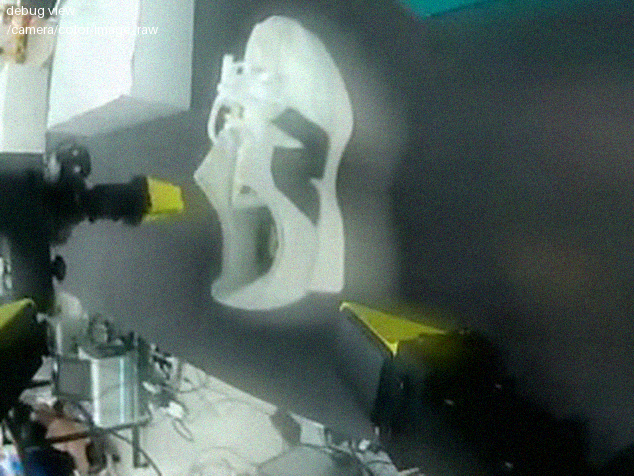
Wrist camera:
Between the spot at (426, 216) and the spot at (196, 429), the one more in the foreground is the spot at (426, 216).
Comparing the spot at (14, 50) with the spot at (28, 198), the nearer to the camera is the spot at (28, 198).
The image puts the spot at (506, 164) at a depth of 30.8 cm.
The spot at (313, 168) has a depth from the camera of 38.8 cm.
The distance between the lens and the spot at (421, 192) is 35.5 cm.
